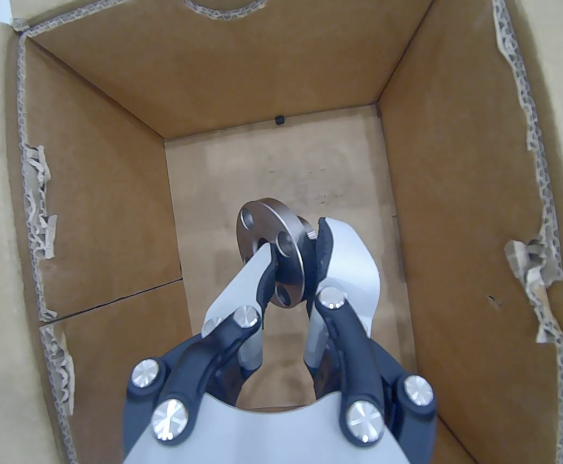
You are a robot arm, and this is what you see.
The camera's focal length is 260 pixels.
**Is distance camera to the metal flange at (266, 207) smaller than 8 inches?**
Yes

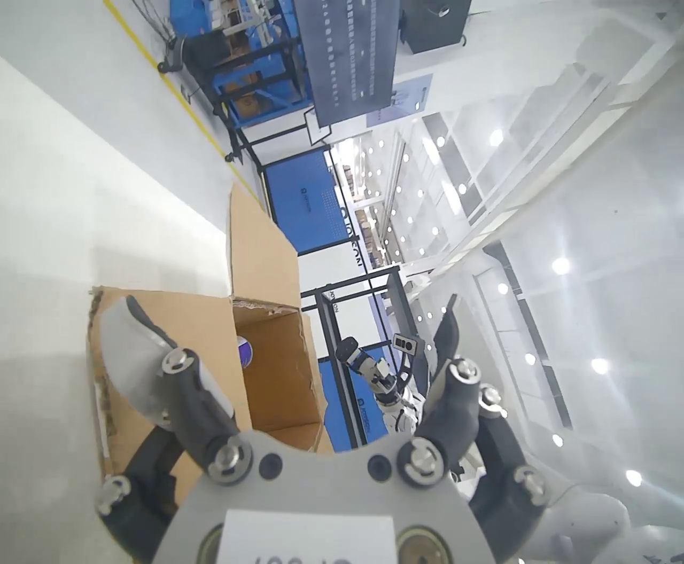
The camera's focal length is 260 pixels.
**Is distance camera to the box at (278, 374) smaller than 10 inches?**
No

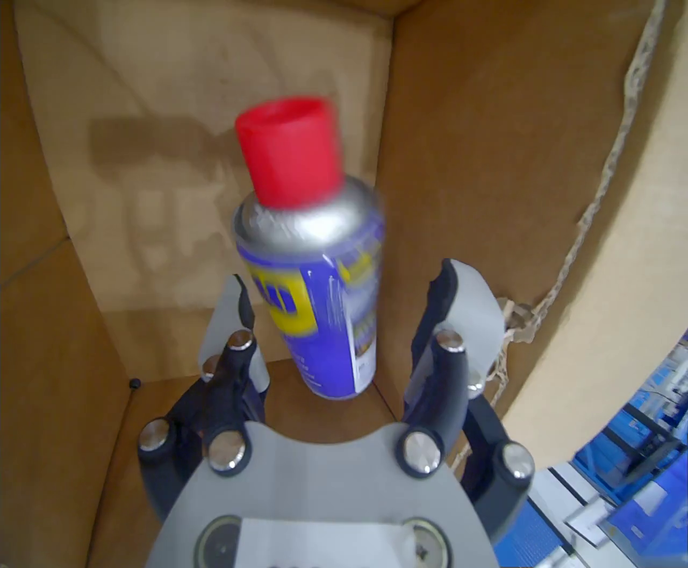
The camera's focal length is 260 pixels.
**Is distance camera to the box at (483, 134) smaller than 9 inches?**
Yes

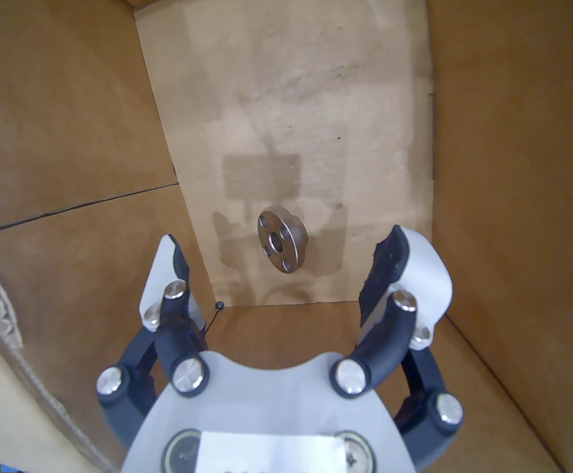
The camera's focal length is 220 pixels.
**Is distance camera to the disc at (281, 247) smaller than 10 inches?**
Yes

